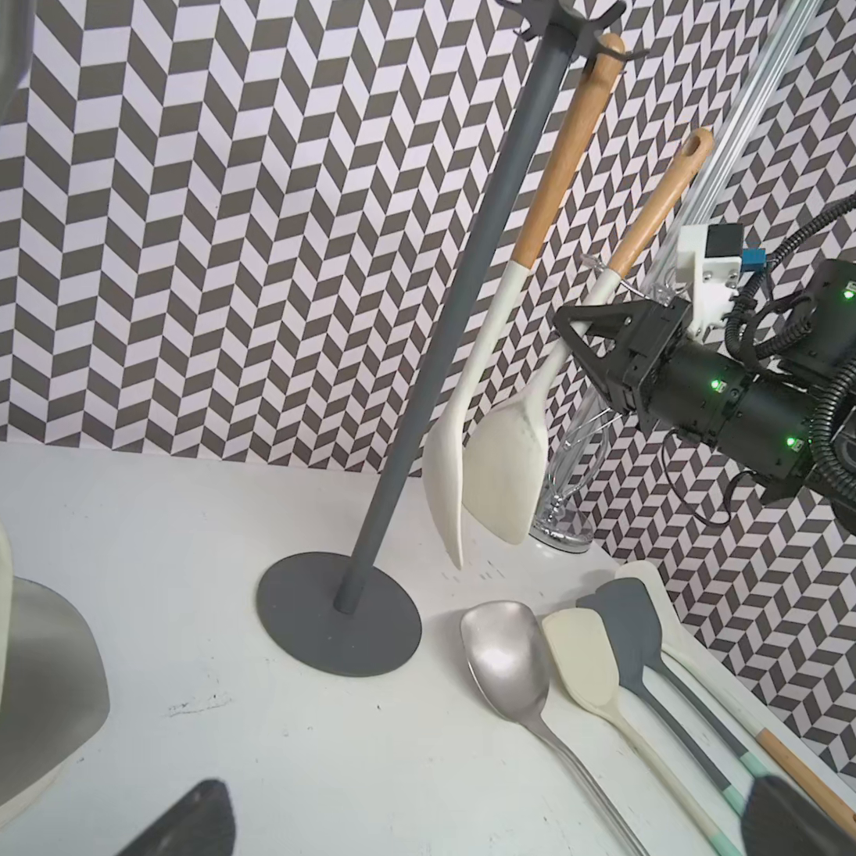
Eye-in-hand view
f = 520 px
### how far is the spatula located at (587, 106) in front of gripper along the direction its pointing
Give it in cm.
about 31.5 centimetres

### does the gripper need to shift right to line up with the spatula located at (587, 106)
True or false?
true

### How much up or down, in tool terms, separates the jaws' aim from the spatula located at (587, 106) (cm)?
up: 13.9 centimetres

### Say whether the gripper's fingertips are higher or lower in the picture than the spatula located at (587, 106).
lower

